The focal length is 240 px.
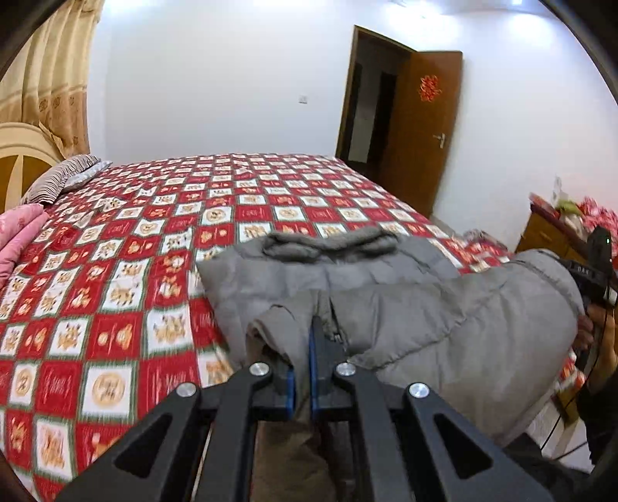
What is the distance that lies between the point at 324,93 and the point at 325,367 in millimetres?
2563

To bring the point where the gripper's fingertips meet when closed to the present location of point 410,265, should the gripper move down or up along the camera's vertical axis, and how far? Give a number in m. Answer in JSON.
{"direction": "up", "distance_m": 0.031}

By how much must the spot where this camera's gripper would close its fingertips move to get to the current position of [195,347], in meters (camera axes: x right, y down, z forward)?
(-0.140, 0.075, 0.144)

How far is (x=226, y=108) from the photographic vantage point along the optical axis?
1.781 m

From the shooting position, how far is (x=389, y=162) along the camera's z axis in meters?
2.678

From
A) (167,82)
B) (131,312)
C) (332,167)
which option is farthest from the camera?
(167,82)

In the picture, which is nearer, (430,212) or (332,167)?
(332,167)

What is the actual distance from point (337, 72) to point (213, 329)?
101.73 inches

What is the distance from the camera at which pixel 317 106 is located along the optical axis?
2010 mm

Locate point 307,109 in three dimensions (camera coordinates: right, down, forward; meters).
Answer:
(0.052, -1.540, 2.006)

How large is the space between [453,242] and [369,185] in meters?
0.463

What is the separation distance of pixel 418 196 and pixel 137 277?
2.663 metres

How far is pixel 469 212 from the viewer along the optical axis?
6.000 feet

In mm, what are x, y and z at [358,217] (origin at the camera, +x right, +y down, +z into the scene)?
(164, -135, 670)

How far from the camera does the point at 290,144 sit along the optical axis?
218.5cm

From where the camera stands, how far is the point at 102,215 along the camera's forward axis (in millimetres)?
521

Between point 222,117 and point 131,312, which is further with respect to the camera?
point 222,117

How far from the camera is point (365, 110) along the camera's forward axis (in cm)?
353.5

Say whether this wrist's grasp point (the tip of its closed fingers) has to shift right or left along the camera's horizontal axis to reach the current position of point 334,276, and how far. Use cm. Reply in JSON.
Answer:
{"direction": "right", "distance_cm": 5.2}

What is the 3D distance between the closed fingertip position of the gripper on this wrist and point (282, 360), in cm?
4.4

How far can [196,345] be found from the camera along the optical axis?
277 millimetres

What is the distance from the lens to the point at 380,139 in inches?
145.33

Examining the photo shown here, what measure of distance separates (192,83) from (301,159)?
4.804 feet

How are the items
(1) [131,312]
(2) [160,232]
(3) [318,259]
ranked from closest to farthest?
(1) [131,312]
(3) [318,259]
(2) [160,232]

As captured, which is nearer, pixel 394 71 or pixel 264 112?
pixel 264 112

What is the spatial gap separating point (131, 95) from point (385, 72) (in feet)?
13.409

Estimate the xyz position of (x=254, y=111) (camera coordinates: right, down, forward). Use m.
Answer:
(-0.452, -1.445, 1.881)
